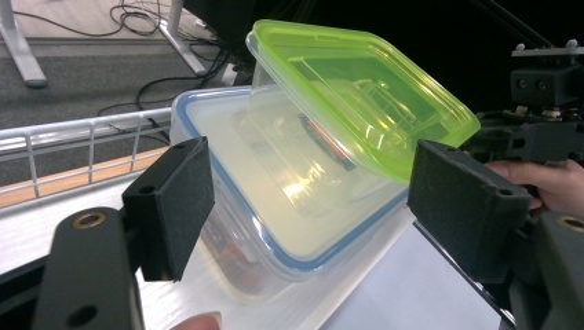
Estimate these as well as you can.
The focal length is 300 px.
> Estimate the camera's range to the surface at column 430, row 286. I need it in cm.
Approx. 55.5 cm.
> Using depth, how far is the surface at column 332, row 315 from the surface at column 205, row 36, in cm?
Approx. 206.4 cm.
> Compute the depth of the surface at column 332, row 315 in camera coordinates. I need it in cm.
Approx. 42.8 cm.
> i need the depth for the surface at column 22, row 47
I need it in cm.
Approx. 122.2 cm.
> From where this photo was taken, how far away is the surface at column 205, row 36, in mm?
Approx. 2047 mm.
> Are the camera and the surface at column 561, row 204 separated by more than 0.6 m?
No.
